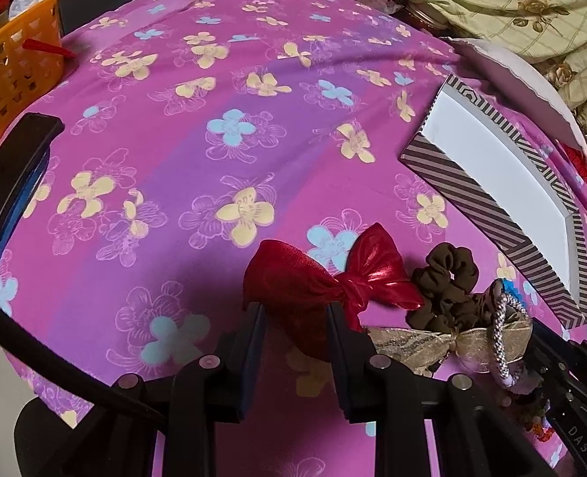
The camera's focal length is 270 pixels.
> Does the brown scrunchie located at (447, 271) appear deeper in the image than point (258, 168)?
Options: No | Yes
No
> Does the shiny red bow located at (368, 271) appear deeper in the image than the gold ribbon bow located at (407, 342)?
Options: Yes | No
Yes
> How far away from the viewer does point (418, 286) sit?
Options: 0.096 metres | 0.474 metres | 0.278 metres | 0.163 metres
0.163 metres
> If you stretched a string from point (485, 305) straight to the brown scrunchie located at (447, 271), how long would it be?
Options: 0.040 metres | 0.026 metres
0.040 metres
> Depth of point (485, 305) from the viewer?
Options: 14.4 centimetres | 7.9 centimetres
14.4 centimetres
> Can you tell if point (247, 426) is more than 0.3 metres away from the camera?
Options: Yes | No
No
